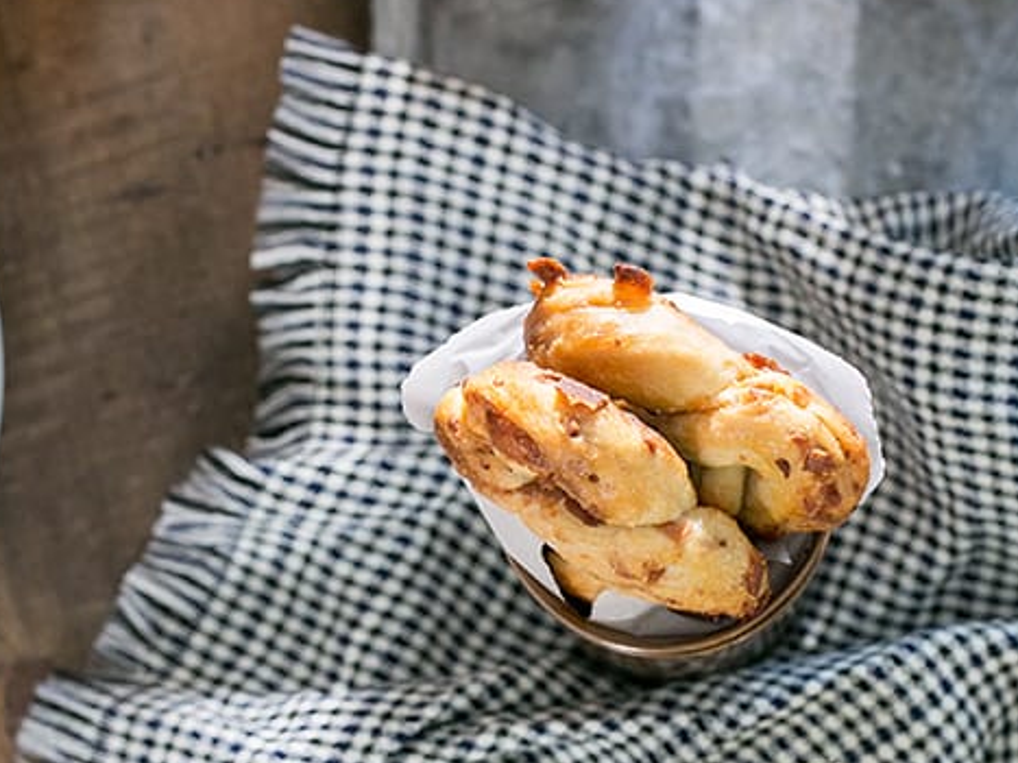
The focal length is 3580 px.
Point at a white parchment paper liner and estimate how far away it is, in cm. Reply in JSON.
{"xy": [716, 319], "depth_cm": 74.8}
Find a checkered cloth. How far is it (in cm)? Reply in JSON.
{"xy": [447, 705], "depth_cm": 78.6}
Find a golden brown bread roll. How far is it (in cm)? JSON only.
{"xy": [705, 400], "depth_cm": 72.4}
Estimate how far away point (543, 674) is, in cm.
79.9
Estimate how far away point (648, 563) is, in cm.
71.7
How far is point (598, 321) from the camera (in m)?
0.722
